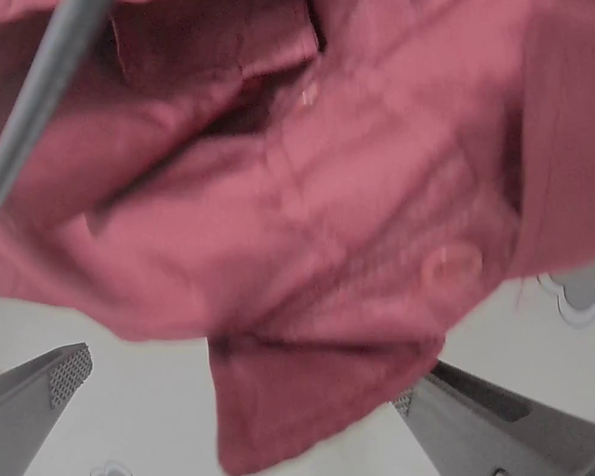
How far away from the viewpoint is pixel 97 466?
0.153 m

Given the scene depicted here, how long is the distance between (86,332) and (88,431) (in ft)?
0.221

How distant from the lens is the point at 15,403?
47mm

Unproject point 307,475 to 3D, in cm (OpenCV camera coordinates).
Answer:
(0.9, 10.4, 12.4)

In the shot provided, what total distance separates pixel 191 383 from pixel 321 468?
0.072 metres

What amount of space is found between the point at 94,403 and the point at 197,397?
78 mm

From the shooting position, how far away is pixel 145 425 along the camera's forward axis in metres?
0.148

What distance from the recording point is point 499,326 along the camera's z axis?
12.0 centimetres

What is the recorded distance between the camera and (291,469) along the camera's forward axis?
127 mm

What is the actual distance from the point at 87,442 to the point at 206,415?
0.326 ft

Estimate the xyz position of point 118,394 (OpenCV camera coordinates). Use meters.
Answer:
(-0.098, 0.094, 0.153)

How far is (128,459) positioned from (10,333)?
0.459 ft

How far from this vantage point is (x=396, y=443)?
0.123 meters

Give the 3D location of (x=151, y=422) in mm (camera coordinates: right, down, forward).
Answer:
(-74, 104, 148)

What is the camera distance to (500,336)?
0.119 m

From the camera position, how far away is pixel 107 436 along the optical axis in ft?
0.502

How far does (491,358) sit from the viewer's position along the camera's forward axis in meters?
0.119
